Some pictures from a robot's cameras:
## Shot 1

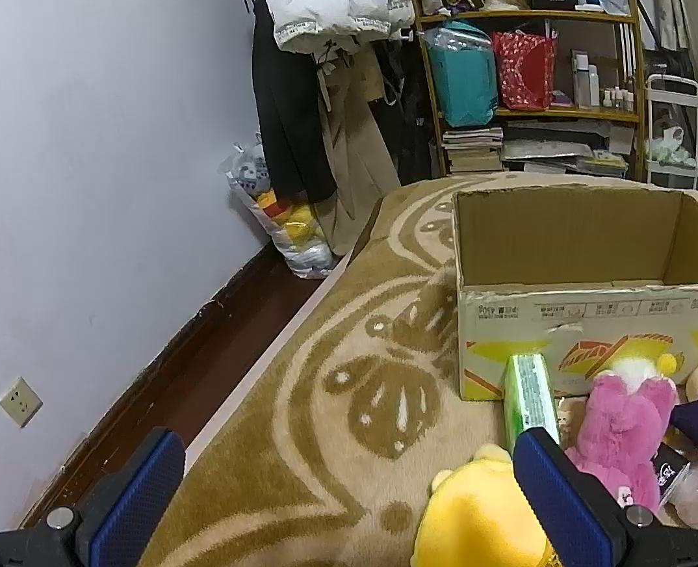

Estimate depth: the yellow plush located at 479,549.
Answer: 161 millimeters
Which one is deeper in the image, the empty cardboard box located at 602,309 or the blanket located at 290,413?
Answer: The blanket
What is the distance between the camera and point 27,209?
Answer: 669 millimeters
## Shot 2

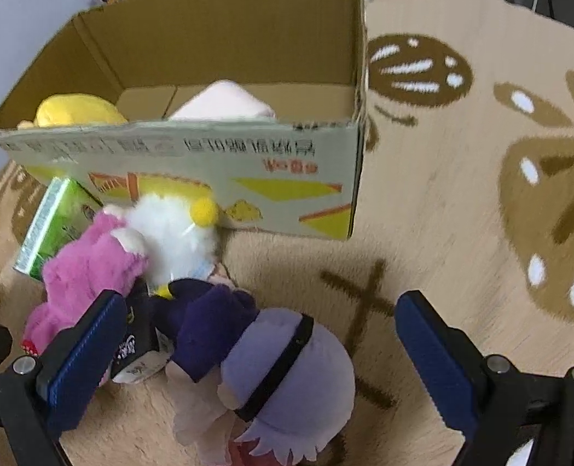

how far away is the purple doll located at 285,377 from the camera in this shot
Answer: 126 millimeters
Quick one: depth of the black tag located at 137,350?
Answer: 159 millimeters
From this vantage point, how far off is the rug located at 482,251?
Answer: 195 millimeters
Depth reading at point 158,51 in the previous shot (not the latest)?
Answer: 910 millimeters
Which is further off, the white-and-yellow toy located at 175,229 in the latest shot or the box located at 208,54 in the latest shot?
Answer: The box
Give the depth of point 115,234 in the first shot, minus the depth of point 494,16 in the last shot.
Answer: 575 millimeters
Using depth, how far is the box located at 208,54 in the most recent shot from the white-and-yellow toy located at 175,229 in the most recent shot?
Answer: 166 millimeters
